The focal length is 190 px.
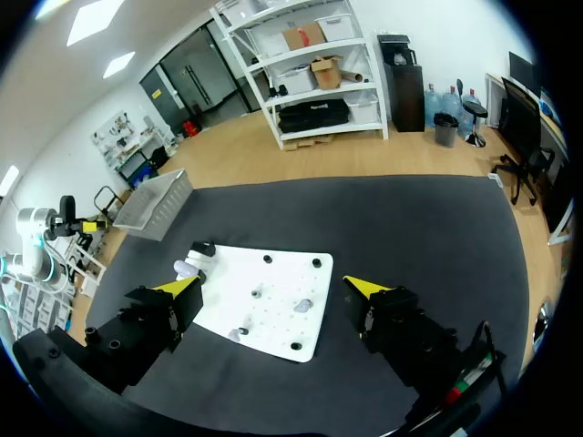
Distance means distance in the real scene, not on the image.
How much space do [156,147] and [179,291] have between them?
4.675m

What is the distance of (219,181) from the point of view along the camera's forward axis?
6.897 feet

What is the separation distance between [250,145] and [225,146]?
57.7 cm

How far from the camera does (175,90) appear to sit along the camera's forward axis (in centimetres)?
306.9

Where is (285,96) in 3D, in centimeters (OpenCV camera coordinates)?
(5.6, -108.9, 156.0)

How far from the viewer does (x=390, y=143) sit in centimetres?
150.4

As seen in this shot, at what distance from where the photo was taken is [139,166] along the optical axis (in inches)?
116.54

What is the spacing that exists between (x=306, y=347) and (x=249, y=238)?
0.744 ft

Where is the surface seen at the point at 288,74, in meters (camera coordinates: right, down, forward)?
(0.075, -1.188, 1.339)

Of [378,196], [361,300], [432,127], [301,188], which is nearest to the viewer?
[361,300]

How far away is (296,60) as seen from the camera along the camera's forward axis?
4.863 ft

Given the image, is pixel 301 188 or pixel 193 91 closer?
pixel 301 188

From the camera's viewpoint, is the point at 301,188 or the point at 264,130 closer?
the point at 301,188

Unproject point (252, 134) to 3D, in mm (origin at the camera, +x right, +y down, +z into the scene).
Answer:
(-393, -1161, 2664)

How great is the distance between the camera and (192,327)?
272 millimetres

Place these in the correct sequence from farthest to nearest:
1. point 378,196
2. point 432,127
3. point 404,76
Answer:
1. point 432,127
2. point 404,76
3. point 378,196

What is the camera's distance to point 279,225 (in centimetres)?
35.9

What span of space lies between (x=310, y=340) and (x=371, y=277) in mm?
117

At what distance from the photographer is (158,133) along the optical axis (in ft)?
11.142

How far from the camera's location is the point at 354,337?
0.189 meters

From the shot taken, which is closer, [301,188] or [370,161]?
[301,188]

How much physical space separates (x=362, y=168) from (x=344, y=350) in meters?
1.479

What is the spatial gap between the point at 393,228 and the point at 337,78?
1.517 m
